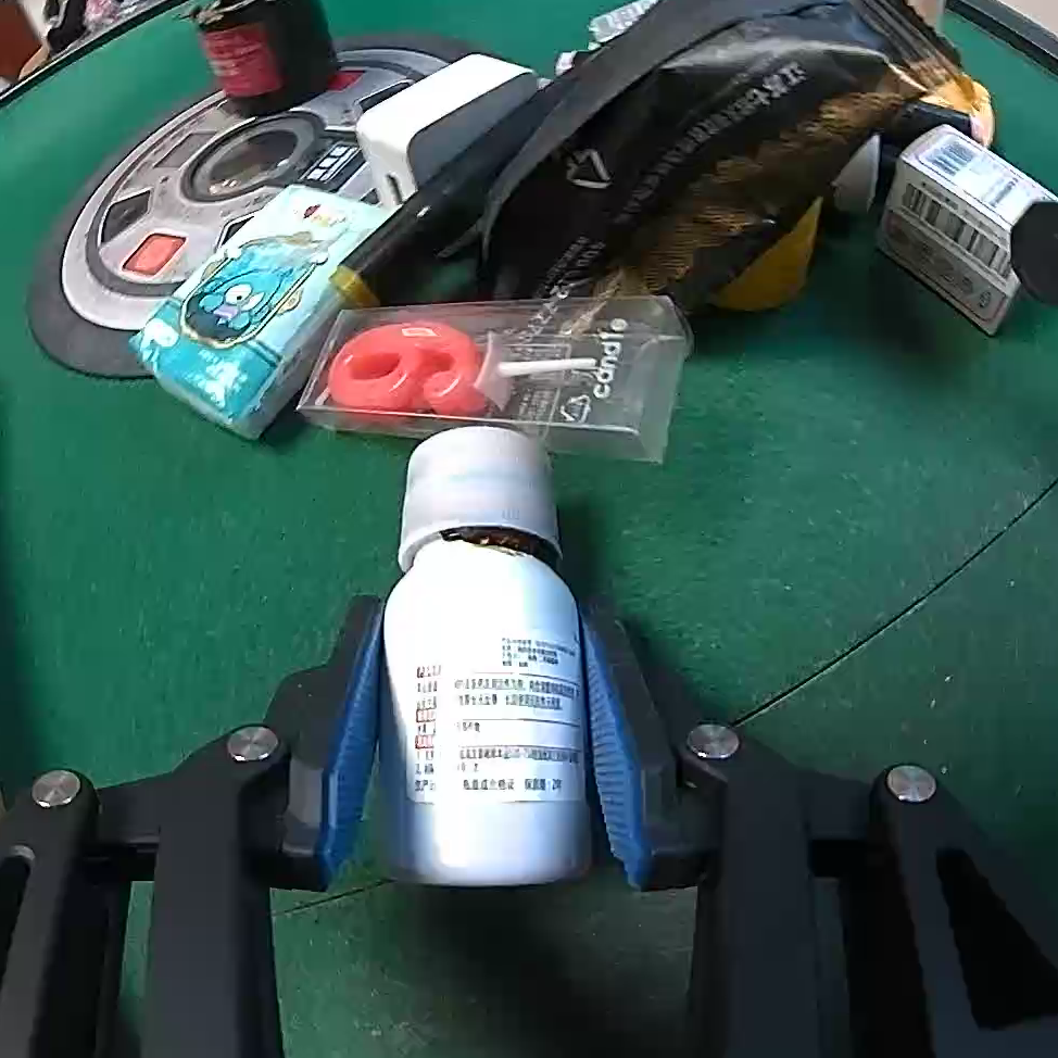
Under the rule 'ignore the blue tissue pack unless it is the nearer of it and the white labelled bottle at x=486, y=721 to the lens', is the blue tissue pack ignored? yes
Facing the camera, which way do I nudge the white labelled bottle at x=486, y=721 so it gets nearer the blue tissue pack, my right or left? right
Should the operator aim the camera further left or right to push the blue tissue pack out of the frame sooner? right
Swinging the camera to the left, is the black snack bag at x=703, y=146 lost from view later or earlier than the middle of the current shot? earlier
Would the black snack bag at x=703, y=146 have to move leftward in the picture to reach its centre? yes
